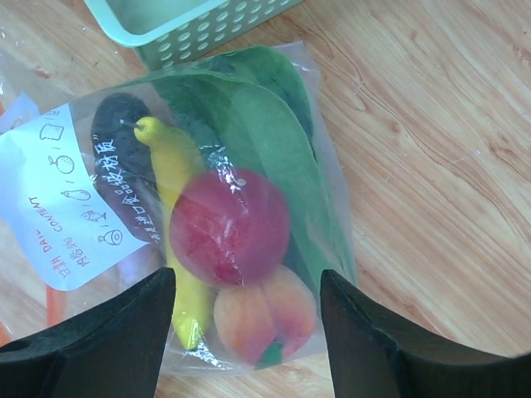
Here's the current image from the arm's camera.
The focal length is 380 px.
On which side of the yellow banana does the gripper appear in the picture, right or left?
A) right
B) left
A) right
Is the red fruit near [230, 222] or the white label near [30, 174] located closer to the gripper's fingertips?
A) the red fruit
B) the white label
A) the red fruit
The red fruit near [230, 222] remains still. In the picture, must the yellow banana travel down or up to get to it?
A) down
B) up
A) down
